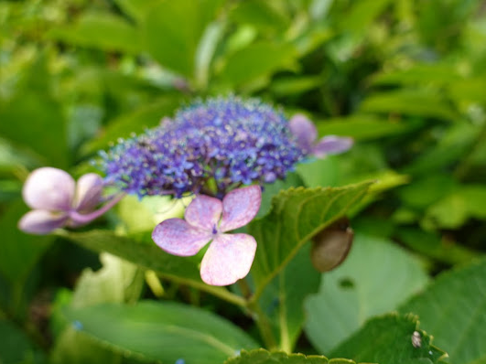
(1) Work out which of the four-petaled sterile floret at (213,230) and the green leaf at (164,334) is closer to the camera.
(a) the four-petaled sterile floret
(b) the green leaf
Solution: (a)
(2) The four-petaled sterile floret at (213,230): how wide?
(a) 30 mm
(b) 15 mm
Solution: (a)
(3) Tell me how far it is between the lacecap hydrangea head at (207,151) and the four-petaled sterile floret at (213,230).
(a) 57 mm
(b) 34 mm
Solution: (b)
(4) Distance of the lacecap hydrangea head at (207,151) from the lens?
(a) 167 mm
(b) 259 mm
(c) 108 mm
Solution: (b)
